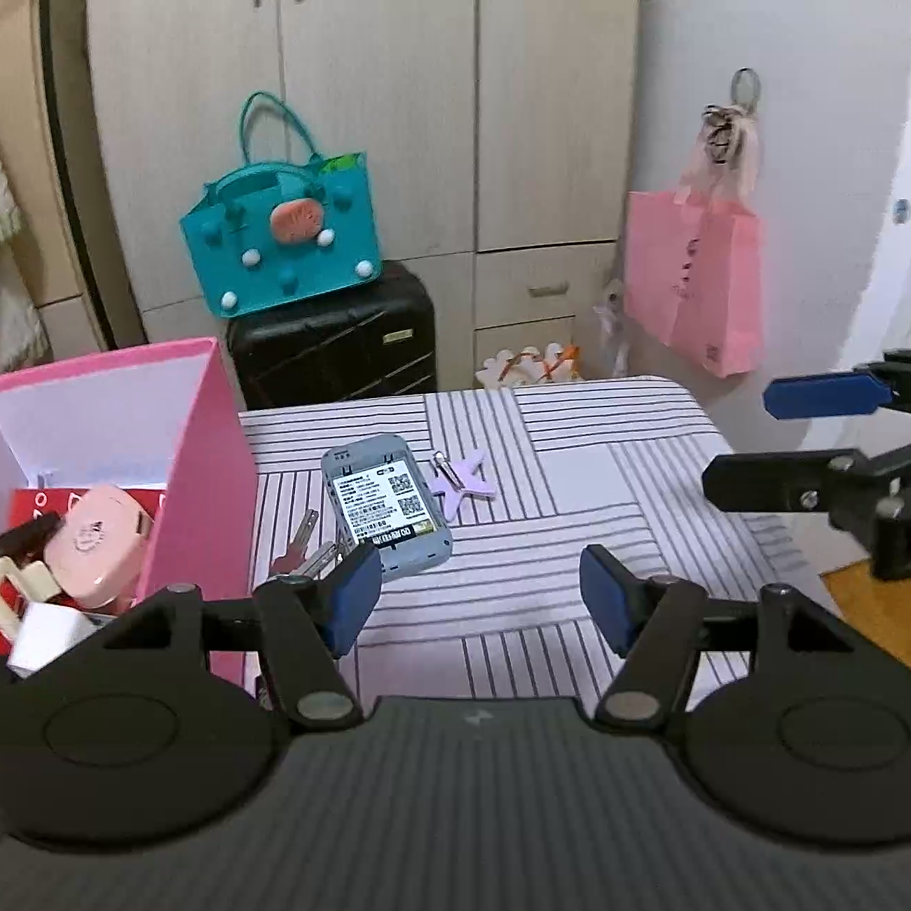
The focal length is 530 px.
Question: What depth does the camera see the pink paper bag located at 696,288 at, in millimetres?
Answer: about 782 mm

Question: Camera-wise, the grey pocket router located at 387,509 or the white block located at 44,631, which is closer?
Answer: the white block

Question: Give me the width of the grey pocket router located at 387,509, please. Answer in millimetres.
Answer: about 61 mm

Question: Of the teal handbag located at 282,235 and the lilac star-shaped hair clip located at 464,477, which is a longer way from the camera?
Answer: the teal handbag

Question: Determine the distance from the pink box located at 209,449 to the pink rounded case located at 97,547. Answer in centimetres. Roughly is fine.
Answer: about 10 cm

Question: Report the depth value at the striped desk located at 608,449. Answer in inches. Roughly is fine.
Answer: about 15 in

